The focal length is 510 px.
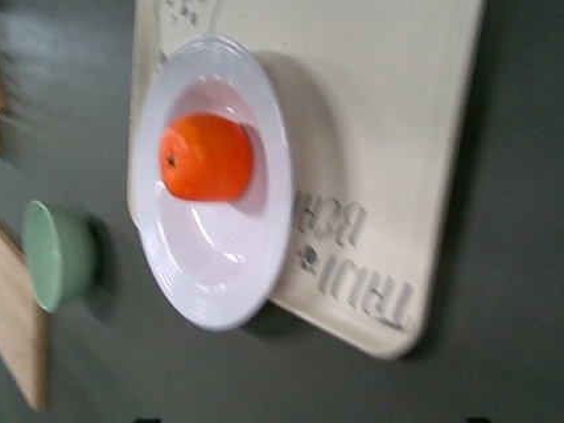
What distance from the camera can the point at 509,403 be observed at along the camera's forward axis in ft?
0.826

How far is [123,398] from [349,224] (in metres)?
0.448

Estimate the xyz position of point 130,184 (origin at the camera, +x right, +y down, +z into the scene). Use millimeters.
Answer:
(-168, -29, 598)

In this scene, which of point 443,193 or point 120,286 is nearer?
point 443,193

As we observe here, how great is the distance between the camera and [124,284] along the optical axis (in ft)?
2.037

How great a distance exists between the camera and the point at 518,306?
0.814 ft

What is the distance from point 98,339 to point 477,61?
605mm

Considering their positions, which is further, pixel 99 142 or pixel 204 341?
pixel 99 142

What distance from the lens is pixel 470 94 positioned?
26.9cm

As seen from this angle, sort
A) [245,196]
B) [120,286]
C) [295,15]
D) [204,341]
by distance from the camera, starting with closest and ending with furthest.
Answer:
1. [295,15]
2. [245,196]
3. [204,341]
4. [120,286]

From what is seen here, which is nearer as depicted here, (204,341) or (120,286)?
(204,341)

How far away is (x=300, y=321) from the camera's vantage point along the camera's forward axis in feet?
1.248

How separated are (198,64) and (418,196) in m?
0.223

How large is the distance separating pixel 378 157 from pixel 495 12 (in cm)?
10.2

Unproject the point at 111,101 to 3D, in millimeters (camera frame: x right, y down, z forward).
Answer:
(-195, -126, 626)

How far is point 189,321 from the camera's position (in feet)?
1.675

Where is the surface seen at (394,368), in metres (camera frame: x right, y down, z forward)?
(0.071, 0.099, 0.311)

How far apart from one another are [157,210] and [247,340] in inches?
6.06

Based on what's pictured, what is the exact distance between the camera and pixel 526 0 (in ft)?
0.806

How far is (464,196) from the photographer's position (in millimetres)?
273

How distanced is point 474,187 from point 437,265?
0.050 metres

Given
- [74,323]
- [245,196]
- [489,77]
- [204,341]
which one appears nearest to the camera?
[489,77]

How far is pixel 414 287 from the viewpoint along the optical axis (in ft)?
0.968
